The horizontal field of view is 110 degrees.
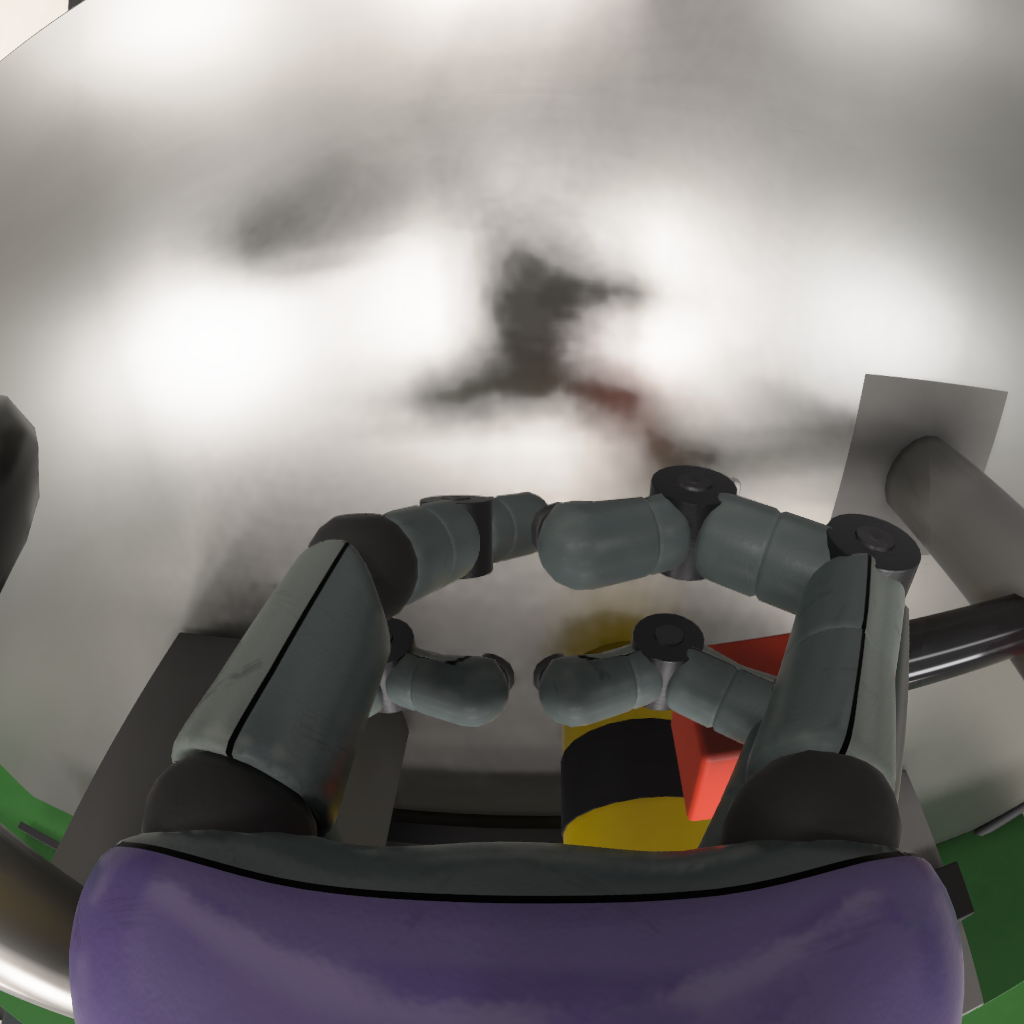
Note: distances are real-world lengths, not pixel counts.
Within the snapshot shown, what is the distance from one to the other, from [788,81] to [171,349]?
0.263 meters

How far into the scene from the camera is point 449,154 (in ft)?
0.492

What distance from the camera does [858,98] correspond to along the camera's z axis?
122 mm

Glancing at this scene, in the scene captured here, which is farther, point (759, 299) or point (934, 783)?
point (934, 783)

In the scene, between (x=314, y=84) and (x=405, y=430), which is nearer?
(x=314, y=84)

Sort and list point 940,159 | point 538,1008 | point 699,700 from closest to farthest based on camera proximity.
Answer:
1. point 538,1008
2. point 699,700
3. point 940,159

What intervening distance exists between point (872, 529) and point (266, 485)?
227mm

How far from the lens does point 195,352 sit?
0.622ft

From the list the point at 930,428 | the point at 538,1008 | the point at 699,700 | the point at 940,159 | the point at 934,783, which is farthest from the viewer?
the point at 934,783

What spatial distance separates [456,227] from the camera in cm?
16.4

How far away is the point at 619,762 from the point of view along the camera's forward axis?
0.204 meters

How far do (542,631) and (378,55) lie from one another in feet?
0.848

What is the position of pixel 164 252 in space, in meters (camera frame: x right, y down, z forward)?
(-0.141, -0.105, 0.166)

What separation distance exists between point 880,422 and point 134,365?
1.088ft

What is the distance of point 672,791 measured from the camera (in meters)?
0.188

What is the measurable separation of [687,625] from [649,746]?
12.2 centimetres

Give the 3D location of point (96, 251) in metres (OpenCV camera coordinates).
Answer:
(-0.181, -0.114, 0.163)

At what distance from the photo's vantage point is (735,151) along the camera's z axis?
142mm

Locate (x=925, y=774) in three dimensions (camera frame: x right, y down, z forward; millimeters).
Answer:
(403, 256, 363)

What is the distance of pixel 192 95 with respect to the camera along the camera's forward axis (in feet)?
0.432

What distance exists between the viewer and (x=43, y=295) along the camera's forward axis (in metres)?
0.171

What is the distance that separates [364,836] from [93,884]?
9.11 inches
